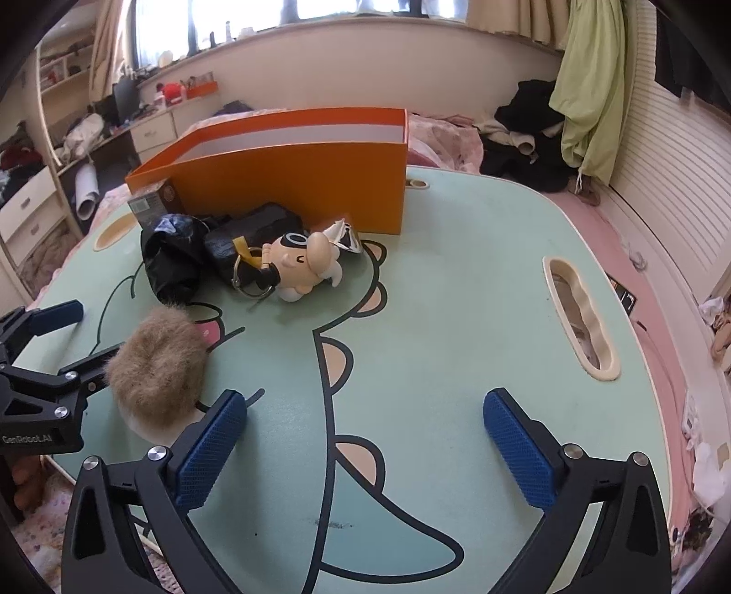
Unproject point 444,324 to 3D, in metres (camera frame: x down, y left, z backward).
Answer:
(0.007, -0.042, -0.145)

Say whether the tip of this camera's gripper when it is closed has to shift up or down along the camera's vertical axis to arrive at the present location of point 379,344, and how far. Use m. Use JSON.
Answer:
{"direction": "up", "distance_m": 0.020}

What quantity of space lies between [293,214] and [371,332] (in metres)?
0.09

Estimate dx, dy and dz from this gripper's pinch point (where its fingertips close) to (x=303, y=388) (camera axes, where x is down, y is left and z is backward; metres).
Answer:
(-0.002, 0.029, 0.008)

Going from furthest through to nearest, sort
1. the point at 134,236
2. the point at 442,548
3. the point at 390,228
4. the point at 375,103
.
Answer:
the point at 375,103, the point at 134,236, the point at 390,228, the point at 442,548

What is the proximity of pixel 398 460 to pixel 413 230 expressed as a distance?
0.15 metres

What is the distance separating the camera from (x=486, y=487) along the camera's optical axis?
90mm

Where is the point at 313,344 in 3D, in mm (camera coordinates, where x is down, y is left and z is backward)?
(16, 26, -137)

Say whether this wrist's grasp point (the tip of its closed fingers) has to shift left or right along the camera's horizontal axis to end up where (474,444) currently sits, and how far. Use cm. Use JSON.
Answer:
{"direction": "right", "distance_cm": 4.5}

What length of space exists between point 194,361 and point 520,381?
15.5cm

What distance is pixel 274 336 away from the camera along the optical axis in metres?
0.14

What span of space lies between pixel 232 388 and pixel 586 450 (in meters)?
0.18

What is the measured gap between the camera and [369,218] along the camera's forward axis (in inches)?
7.33

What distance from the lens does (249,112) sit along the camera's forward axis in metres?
0.82

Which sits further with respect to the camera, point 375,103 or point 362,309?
point 375,103

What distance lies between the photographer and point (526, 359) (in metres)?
0.13

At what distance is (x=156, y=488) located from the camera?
0.05m

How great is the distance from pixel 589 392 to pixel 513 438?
77mm

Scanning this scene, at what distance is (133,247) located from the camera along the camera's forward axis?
0.20 meters

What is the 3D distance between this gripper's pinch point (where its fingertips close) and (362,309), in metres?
0.04

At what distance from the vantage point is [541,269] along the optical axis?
17.5 cm

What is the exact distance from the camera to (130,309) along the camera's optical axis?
15.2 cm

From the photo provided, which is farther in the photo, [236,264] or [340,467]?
[236,264]

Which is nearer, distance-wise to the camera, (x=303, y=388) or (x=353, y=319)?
(x=303, y=388)

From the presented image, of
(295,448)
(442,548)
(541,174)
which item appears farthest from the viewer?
(541,174)

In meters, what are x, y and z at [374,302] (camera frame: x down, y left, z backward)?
(-0.005, -0.005, -0.154)

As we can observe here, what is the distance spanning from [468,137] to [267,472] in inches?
39.11
